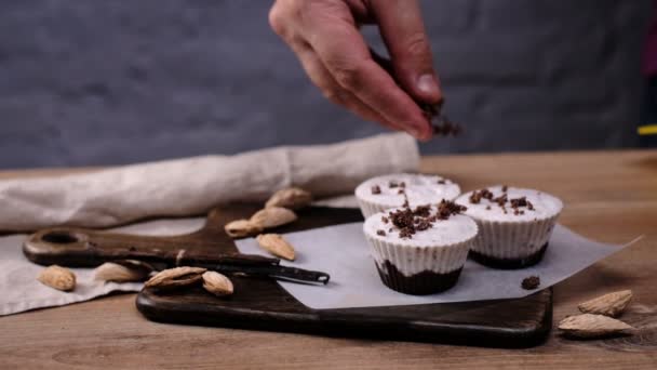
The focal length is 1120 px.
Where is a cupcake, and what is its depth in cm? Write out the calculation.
Pixel: (420, 246)
Opposite edges: (372, 253), (473, 238)
Span in pixels = sqrt((473 - 372)^2 + (253 - 238)^2) = 102 px
Physical span ≈ 6.2 cm
Distance = focal length * physical span / span in pixels = 1120 * 6.2 / 102 = 68.1 cm
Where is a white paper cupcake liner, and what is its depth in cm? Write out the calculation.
Pixel: (419, 256)
Opposite edges: (372, 253), (466, 258)
Span in pixels = sqrt((466 - 372)^2 + (258 - 253)^2) = 94 px
Physical span ≈ 5.6 cm
Distance = focal length * physical span / span in pixels = 1120 * 5.6 / 94 = 66.7 cm
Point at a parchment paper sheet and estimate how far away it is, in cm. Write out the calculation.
Pixel: (470, 285)
Opposite edges: (243, 252), (635, 239)
Span in pixels = sqrt((635 - 243)^2 + (252 - 239)^2) = 392 px
Physical span ≈ 24.9 cm
Distance = focal length * physical span / span in pixels = 1120 * 24.9 / 392 = 71.1 cm
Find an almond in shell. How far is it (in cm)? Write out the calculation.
Pixel: (593, 326)
Opposite edges: (559, 325), (633, 328)
Span in pixels = sqrt((633 - 559)^2 + (328 - 325)^2) = 74 px
Physical span ≈ 4.1 cm
Distance = focal length * physical span / span in pixels = 1120 * 4.1 / 74 = 62.1 cm
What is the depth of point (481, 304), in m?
0.653
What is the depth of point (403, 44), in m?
0.766
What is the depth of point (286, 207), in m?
0.832
